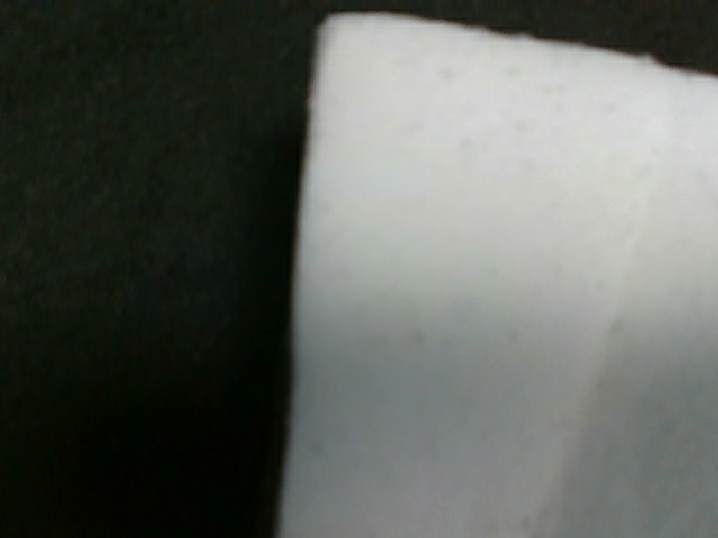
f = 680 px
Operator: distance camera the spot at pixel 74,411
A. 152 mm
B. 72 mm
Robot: B
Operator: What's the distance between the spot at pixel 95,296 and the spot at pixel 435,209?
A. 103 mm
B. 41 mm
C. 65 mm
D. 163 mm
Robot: B
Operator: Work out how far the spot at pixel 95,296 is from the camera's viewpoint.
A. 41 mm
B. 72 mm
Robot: B
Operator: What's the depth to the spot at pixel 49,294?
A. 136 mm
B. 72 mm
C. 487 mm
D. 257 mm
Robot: B
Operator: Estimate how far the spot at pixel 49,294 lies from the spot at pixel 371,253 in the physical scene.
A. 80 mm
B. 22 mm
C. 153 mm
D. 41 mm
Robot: D
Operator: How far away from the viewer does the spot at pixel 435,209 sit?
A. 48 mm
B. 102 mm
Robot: A
